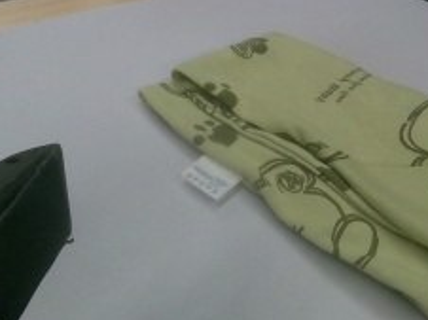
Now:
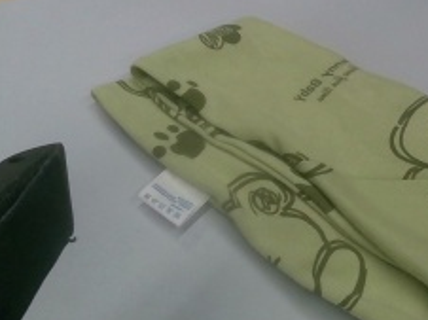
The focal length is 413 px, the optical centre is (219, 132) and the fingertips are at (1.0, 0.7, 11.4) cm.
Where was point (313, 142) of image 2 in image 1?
[332, 135]
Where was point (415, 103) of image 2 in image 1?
[422, 104]
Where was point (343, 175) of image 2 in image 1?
[358, 162]
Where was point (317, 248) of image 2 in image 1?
[335, 220]
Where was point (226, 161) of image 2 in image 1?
[256, 149]
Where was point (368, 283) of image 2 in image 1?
[379, 247]
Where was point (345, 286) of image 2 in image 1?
[360, 250]
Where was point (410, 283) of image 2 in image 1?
[416, 248]
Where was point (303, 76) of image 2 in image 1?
[323, 81]
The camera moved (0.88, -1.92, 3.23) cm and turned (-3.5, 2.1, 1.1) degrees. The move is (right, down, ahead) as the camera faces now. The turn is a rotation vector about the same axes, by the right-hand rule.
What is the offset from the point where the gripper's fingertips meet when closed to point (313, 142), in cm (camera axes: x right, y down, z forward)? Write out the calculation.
In image 1: (332, 135)
Lens distortion: small
Without the rotation = (332, 135) rotated by (3.5, -2.1, -1.1) degrees = (316, 108)
Shift in y = 108 - 142 = -34 px
Pixels from centre = 108 - 132 = -24 px
Depth = (focal length * move down - pixels from centre * move ahead) / shift = (413 * (-1.92) - (-24) * 3.23) / (-34) = (-792.96 - (-77.52)) / (-34) = -715.44 / (-34) = 21.0 cm
Right of the camera = (x - centre x) * depth / focal length = (313 - 219) * 21.0 / 413 = 4.8 cm
Down from the camera = (y - centre y) * depth / focal length = (142 - 132) * 21.0 / 413 = 0.5 cm
Offset = (right, down, depth) - fingertips = (4.8, 0.5, 21.0) - (1.0, 0.7, 11.4) = (3.8, -0.2, 9.6) cm
Between the fingers? no
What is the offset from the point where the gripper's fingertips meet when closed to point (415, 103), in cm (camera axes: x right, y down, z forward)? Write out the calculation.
In image 1: (422, 104)
Lens distortion: small
Without the rotation = (422, 104) rotated by (3.5, -2.1, -1.1) degrees = (404, 75)
Shift in y = 75 - 103 = -28 px
Pixels from centre = 75 - 132 = -57 px
Depth = (focal length * move down - pixels from centre * move ahead) / shift = (413 * (-1.92) - (-57) * 3.23) / (-28) = (-792.96 - (-184.11)) / (-28) = -608.85 / (-28) = 21.7 cm
Right of the camera = (x - centre x) * depth / focal length = (415 - 219) * 21.7 / 413 = 10.3 cm
Down from the camera = (y - centre y) * depth / focal length = (103 - 132) * 21.7 / 413 = -1.5 cm
Offset = (right, down, depth) - fingertips = (10.3, -1.5, 21.7) - (1.0, 0.7, 11.4) = (9.3, -2.2, 10.3) cm
Between the fingers? no
